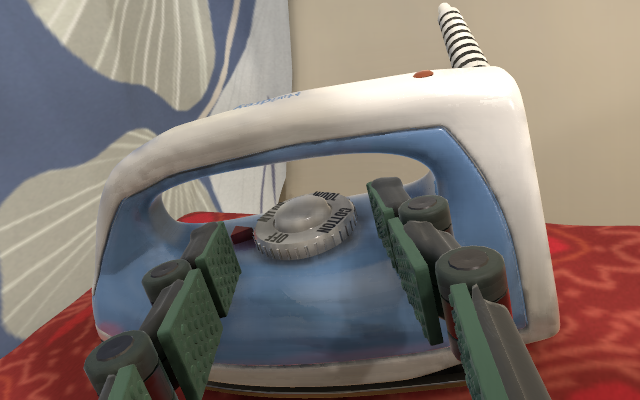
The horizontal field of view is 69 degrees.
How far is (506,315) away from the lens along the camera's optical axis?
0.331 feet

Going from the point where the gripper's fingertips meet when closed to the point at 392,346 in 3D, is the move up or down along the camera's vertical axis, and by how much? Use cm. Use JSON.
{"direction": "down", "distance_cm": 4.0}

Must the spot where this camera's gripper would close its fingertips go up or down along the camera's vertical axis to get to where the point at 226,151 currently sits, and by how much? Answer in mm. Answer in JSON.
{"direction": "up", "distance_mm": 39}

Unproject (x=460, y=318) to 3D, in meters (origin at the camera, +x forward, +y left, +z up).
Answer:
(0.092, -0.028, -0.024)

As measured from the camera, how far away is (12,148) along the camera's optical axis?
351mm

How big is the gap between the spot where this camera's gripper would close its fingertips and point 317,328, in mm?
40

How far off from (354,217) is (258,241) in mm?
46

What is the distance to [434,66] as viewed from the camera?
0.479 metres

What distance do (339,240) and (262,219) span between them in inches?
1.77

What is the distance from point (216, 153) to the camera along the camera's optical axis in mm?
195

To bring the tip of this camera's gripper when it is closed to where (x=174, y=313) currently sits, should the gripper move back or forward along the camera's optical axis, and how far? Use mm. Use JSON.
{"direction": "back", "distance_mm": 45}

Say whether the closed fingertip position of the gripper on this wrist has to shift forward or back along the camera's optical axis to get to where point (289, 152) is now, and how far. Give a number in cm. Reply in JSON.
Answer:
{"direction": "forward", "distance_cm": 2.3}

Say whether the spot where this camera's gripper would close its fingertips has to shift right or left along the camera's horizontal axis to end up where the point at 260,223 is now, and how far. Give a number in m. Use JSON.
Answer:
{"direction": "left", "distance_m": 0.023}

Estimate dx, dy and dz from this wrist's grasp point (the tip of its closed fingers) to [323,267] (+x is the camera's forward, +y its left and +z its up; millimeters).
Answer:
(31, -8, -11)

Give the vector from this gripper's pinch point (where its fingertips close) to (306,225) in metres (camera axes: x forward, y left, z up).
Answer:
(0.043, 0.000, 0.007)

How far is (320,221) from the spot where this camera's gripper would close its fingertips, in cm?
4.6

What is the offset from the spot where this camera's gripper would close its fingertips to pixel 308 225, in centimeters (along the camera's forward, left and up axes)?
(4.3, -0.1, 0.7)

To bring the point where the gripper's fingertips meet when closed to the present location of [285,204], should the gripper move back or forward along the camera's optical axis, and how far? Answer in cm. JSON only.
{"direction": "forward", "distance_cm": 6.0}

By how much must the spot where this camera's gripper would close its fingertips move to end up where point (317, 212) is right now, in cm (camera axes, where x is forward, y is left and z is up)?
(4.5, -0.5, 1.3)

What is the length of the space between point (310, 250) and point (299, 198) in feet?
0.117
